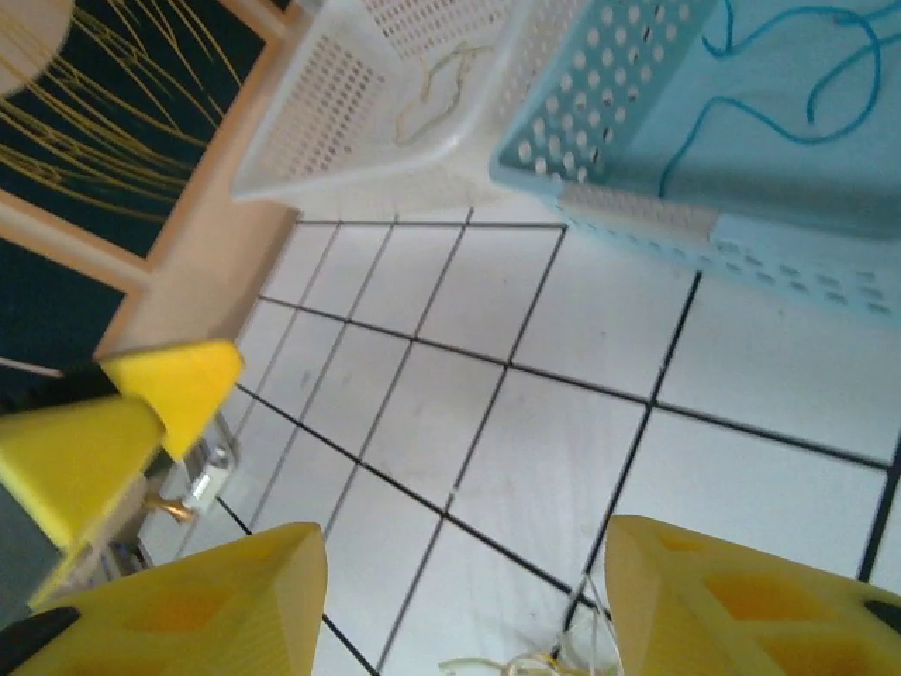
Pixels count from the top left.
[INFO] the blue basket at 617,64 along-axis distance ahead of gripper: 297mm.
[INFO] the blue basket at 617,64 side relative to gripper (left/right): Right.
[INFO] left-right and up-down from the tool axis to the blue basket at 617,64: Right 95mm, then up 75mm.
